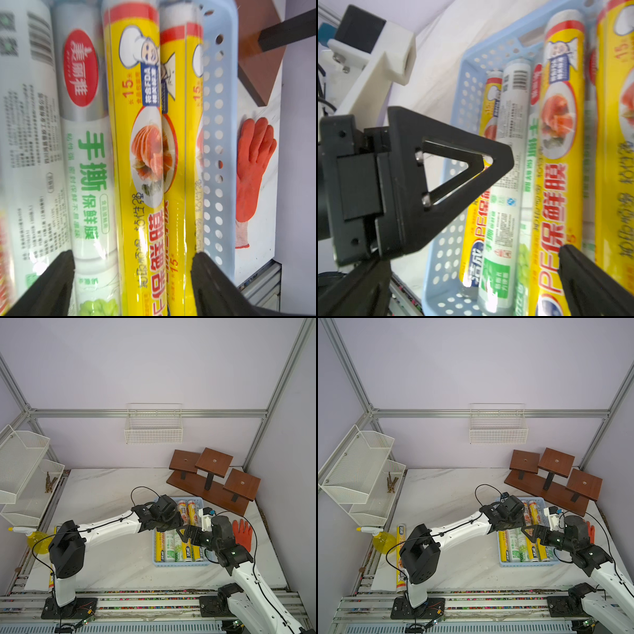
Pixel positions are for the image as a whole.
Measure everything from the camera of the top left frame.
Estimate the gripper-frame move that brings the fingertips to the white roll at 86,165. Report lengths in inches. 1.6 to the left, 0.6 up and 2.7 forward
How far forward of the tool tip is the yellow roll at 141,165, along the tool axis (inches)? Number only. 2.3
Would the jaws have to travel up or down in the wrist-cam image to be aimed directly at the yellow roll at 141,165? up
